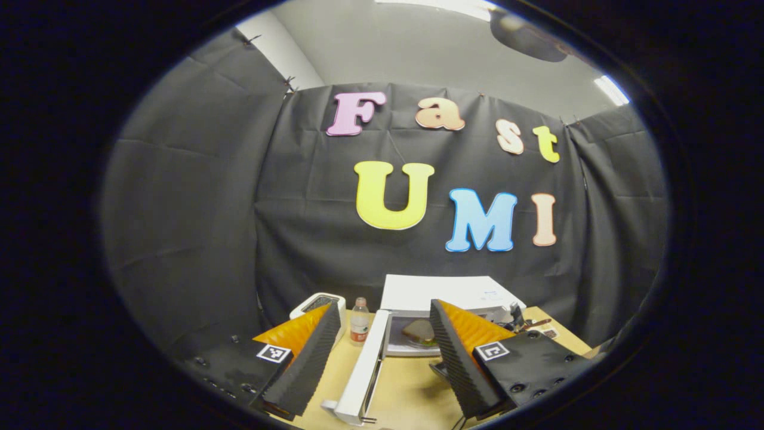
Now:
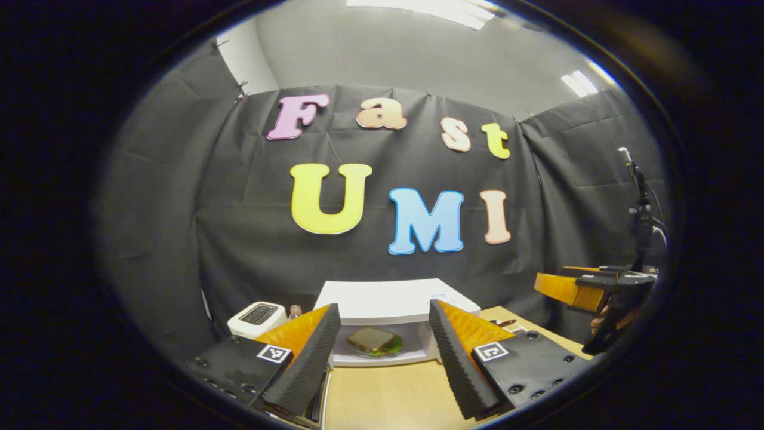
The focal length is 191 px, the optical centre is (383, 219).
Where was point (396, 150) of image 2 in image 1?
[455, 150]
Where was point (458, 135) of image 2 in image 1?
[512, 137]
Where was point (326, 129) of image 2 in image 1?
[386, 128]
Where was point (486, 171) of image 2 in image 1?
[537, 175]
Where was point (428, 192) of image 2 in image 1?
[485, 193]
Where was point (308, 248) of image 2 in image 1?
[371, 242]
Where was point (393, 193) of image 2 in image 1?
[453, 193]
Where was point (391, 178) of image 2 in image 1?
[451, 178]
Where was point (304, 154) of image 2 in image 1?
[366, 152]
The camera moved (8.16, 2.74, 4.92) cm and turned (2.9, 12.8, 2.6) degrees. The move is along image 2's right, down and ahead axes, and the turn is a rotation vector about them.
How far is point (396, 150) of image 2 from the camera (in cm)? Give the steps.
In image 1: (455, 150)
Lens distortion: too large to triangulate
Depth ≈ 84.8 cm
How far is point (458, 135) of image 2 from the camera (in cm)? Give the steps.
In image 1: (512, 137)
Lens distortion: too large to triangulate
Depth ≈ 92.1 cm
